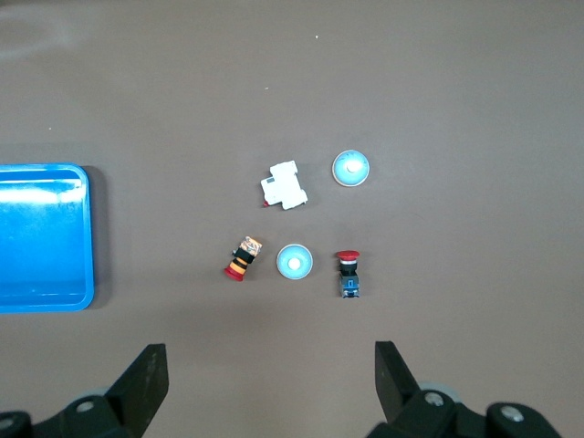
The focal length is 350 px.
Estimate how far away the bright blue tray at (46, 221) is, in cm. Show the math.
Actual size: about 26.0 cm
Edge pixels: (46, 164), (46, 311)
Apparent size = 311 - 164 = 147 px
Depth = focal length * actual size / apparent size = 350 * 26.0 / 147 = 61.9 cm
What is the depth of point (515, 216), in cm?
63.0
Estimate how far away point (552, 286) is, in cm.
63.4
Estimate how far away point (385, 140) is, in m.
0.631
